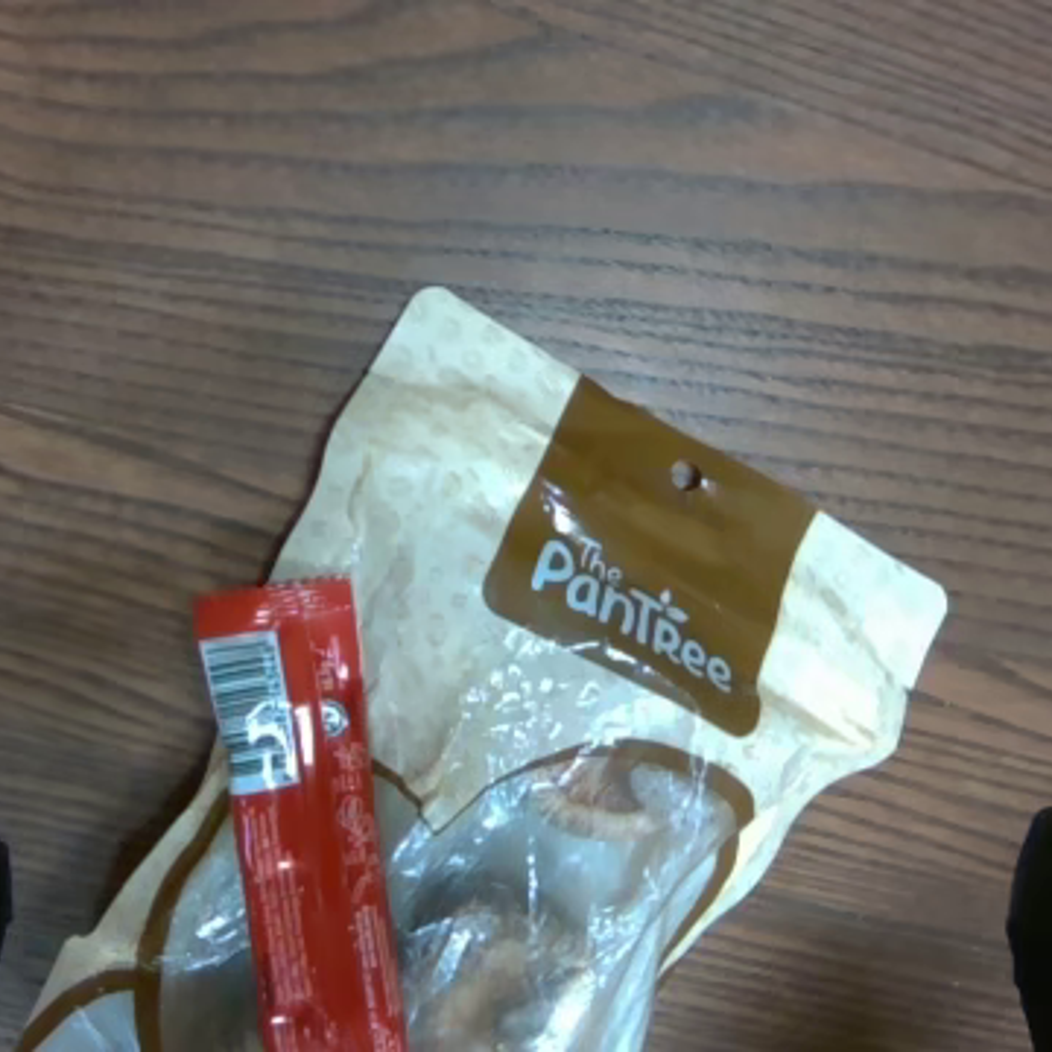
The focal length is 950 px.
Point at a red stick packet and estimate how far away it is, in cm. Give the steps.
Location: (279, 638)
Edges: (237, 832), (373, 812)
Span in the image = sqrt((373 - 237)^2 + (832 - 812)^2) = 137 px
Physical span ≈ 2.8 cm
Depth = focal length * physical span / span in the image = 950 * 2.8 / 137 = 19.4 cm
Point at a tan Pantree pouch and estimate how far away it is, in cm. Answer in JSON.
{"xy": [644, 632], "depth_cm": 20.7}
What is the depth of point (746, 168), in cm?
23.4
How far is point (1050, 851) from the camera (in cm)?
8.5
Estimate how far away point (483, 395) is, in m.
0.218
